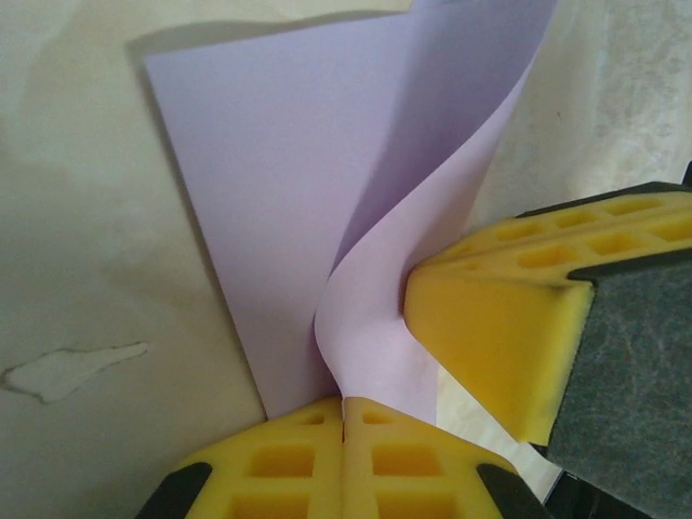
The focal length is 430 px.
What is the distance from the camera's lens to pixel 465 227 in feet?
0.38

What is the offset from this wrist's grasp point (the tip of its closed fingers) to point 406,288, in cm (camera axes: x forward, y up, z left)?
(0.7, 2.8, -1.5)

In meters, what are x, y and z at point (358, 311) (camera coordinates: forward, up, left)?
(0.091, -0.010, -0.004)

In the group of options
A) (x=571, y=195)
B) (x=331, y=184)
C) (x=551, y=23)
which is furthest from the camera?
(x=571, y=195)

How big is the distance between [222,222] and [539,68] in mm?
110

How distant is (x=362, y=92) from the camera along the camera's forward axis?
79 mm

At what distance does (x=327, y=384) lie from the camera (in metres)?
0.09

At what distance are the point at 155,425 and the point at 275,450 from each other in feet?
0.07

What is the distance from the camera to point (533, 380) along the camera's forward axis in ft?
0.24

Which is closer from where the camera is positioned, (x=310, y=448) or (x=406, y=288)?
(x=310, y=448)

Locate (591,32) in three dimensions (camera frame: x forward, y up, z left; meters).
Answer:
(0.146, 0.080, -0.088)

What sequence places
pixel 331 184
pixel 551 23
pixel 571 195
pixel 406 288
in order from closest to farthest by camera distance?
pixel 331 184 → pixel 406 288 → pixel 551 23 → pixel 571 195

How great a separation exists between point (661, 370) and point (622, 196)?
5.5cm

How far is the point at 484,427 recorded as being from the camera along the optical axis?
0.15 meters

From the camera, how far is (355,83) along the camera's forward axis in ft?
0.25

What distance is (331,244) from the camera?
8.2cm

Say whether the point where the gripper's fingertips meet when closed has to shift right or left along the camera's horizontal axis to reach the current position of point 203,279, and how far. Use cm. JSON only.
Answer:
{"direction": "left", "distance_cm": 2.2}

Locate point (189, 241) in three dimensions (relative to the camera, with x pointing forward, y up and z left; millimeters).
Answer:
(62, 3, 22)

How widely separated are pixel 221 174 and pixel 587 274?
0.06 meters

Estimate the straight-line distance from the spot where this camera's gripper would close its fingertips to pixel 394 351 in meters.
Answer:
0.02

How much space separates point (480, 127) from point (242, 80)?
64mm

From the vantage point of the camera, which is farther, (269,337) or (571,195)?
(571,195)

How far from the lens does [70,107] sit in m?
0.05

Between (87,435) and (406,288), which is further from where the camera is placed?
(406,288)

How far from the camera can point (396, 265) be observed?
95 millimetres

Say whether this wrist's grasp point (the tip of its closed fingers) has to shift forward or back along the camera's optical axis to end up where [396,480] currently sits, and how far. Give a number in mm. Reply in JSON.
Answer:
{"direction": "back", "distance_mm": 34}

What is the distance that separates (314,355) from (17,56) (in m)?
0.06
